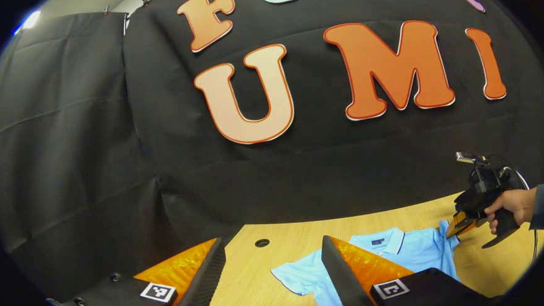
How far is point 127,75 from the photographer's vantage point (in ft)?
2.063

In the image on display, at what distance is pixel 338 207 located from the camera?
65.3 cm

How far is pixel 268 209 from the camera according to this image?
2.412ft

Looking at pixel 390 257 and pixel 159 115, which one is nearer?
pixel 390 257

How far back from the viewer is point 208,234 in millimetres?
764

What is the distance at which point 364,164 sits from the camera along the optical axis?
22.57 inches

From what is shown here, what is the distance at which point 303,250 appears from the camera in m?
0.544

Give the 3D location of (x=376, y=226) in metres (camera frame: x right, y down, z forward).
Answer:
(0.342, 0.274, 0.547)

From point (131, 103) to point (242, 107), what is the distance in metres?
0.494

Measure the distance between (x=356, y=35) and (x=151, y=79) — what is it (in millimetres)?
735

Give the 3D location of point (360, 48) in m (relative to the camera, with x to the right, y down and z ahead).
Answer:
(0.245, -0.331, 0.440)

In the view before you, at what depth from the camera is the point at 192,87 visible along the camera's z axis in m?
0.655

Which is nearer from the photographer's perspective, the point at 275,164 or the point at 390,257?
the point at 390,257

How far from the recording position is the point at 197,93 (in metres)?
0.661

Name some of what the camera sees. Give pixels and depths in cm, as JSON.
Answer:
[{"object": "shirt", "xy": [421, 247], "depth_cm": 34.6}]

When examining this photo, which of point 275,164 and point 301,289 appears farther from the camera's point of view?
point 275,164

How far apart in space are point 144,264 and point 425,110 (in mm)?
1112

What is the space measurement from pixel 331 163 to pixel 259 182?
0.870 feet
